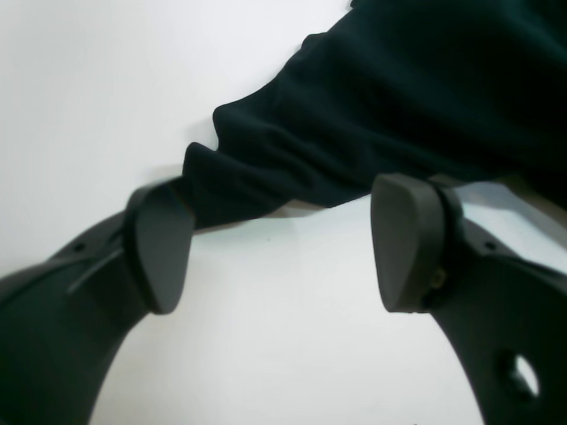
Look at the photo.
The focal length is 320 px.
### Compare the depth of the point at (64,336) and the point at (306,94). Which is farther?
The point at (306,94).

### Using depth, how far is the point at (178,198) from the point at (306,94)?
109 millimetres.

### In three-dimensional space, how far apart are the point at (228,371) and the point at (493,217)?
170 millimetres.

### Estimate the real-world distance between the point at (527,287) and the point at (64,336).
90 millimetres.

